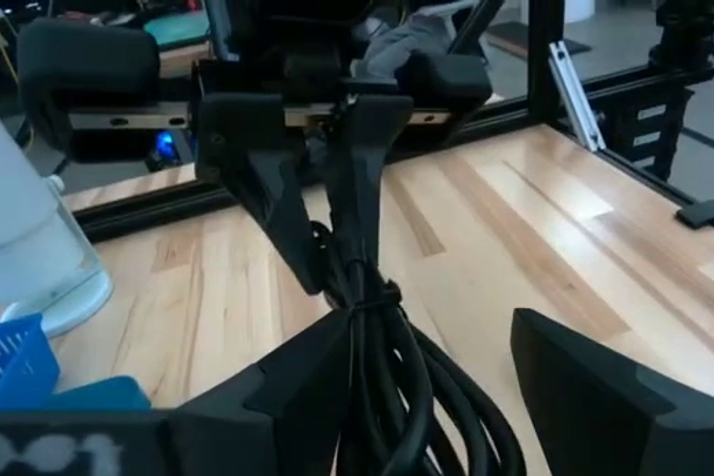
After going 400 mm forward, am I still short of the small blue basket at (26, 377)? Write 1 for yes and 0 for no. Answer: 0
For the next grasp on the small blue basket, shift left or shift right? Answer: left
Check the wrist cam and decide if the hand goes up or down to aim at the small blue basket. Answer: down
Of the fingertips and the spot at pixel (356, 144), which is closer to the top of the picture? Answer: the spot at pixel (356, 144)
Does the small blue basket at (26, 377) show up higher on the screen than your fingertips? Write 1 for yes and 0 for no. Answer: 0
